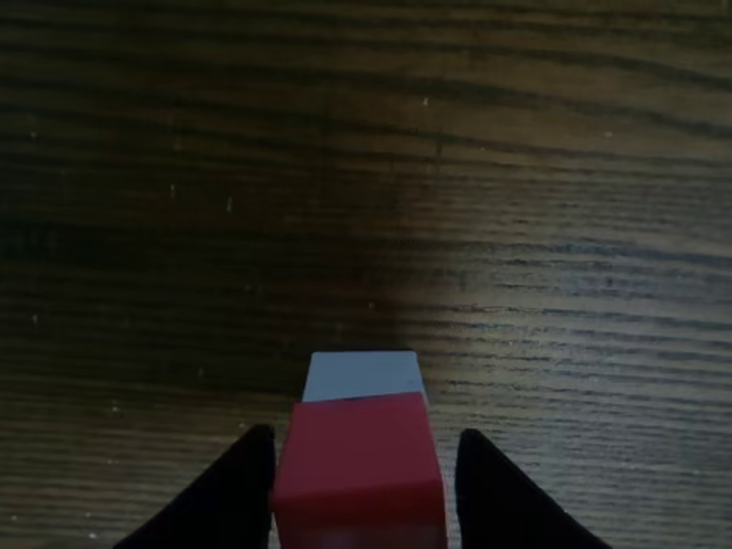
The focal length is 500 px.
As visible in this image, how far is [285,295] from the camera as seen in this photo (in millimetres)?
119

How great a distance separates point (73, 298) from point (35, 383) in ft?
0.086

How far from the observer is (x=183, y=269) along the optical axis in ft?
0.383

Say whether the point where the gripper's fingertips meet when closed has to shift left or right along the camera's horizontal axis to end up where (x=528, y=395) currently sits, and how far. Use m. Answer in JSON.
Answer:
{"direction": "right", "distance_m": 0.043}

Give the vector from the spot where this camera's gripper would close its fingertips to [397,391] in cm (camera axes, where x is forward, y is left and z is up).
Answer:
(0.5, -0.8, 1.2)

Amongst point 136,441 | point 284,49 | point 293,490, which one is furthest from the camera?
point 136,441

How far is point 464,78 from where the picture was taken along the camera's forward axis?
0.108 metres

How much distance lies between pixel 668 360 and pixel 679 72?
0.069 m

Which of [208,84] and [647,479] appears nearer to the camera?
[208,84]

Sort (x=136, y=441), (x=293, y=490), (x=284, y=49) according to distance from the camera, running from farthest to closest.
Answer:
(x=136, y=441), (x=284, y=49), (x=293, y=490)

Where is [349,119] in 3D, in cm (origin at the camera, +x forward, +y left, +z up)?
(10.9, 0.4, 3.4)

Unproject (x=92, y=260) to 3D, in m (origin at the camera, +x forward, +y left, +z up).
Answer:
(0.116, 0.065, 0.003)

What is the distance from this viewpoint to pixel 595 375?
12.6 cm

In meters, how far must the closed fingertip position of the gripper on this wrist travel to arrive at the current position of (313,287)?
0.041

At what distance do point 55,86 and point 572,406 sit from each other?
0.474 ft

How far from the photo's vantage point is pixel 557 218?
116 mm

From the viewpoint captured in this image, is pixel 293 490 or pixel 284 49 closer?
pixel 293 490

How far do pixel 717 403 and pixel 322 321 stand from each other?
105 millimetres

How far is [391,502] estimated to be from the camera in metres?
0.073

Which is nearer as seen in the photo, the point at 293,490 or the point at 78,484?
the point at 293,490

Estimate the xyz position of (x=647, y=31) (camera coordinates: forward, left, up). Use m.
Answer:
(0.106, -0.060, 0.052)

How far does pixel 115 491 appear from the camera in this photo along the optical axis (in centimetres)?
13.1

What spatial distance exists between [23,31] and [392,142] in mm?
82

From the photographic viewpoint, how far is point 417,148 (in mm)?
111

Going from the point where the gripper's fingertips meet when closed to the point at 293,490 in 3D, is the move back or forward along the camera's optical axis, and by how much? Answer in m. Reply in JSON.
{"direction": "back", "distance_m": 0.023}

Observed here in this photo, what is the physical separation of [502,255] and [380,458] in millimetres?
59

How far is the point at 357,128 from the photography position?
11.0 cm
